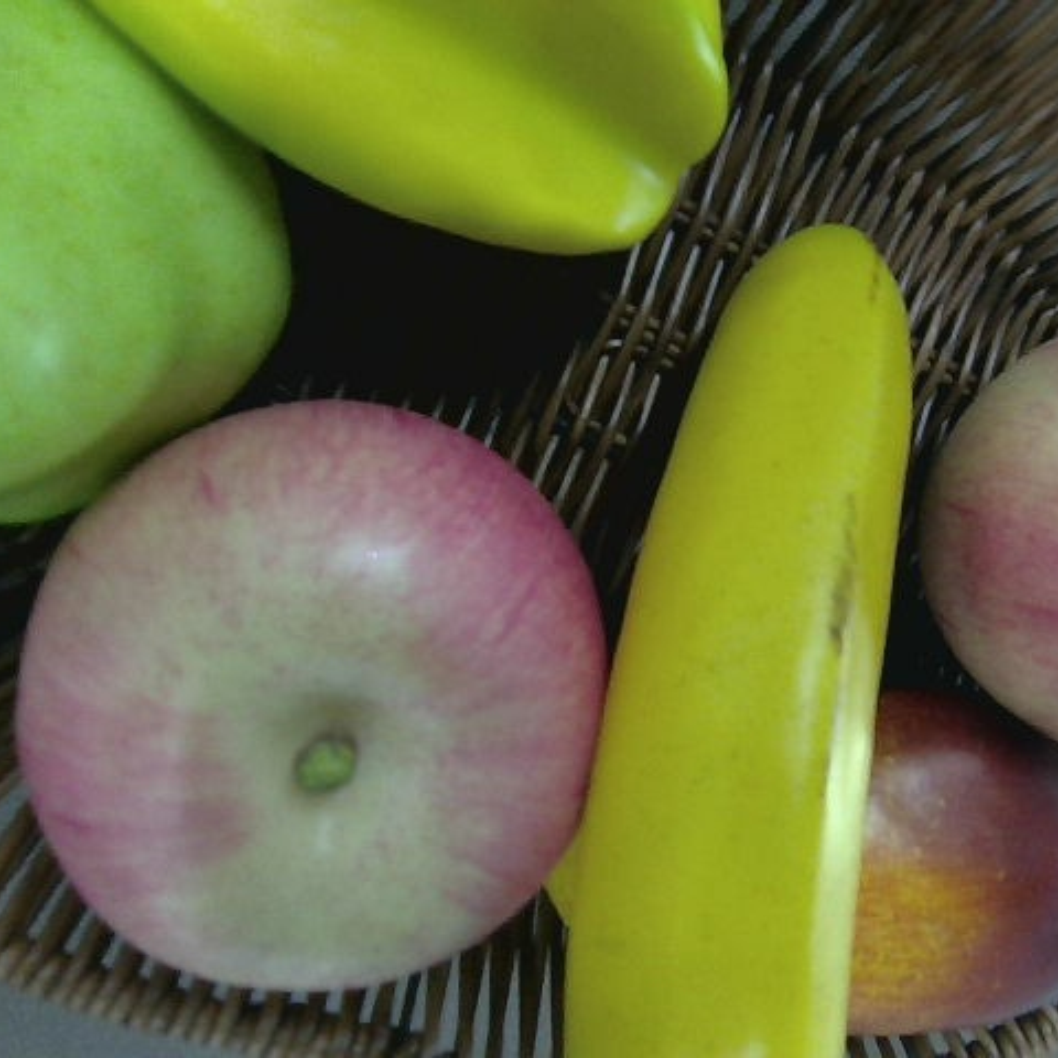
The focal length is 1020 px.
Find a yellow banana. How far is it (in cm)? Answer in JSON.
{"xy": [710, 876], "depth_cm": 12.9}
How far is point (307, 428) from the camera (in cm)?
13.4
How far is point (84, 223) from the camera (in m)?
0.111
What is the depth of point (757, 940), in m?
0.127
